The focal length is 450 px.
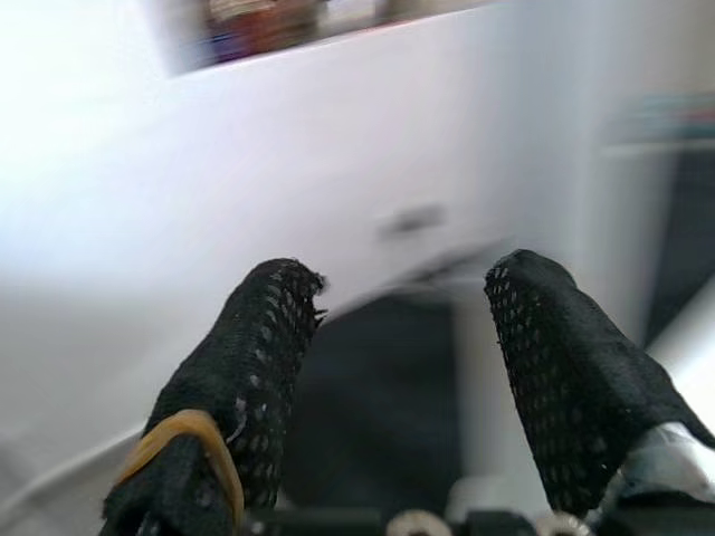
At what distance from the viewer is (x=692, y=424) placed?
58mm

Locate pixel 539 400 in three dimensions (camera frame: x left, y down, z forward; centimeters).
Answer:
(-2.9, 2.2, 7.3)

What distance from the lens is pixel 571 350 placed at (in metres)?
0.065

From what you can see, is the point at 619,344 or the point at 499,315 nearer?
the point at 619,344

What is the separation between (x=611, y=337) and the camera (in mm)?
65

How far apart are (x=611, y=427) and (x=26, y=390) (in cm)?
99.4

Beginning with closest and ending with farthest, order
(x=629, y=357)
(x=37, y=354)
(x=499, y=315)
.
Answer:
(x=629, y=357) → (x=499, y=315) → (x=37, y=354)

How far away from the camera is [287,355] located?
7.6cm

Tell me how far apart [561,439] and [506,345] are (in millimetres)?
23

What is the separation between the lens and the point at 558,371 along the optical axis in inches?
2.68

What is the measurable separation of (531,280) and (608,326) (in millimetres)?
16

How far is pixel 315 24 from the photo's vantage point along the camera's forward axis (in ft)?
2.679

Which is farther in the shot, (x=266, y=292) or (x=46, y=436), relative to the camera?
(x=46, y=436)

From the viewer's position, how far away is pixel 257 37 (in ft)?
2.646

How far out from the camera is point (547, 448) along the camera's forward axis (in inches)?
2.73

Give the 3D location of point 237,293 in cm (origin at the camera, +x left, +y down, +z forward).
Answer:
(2.2, 0.5, 8.1)

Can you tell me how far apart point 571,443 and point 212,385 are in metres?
0.051

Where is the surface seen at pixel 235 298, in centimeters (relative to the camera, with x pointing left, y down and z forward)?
(2.2, 0.6, 7.9)

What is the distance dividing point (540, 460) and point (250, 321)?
0.168ft

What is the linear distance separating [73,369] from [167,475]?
922mm

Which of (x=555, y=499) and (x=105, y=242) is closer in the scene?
(x=555, y=499)

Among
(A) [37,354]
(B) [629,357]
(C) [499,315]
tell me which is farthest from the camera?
(A) [37,354]

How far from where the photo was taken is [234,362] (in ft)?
0.206
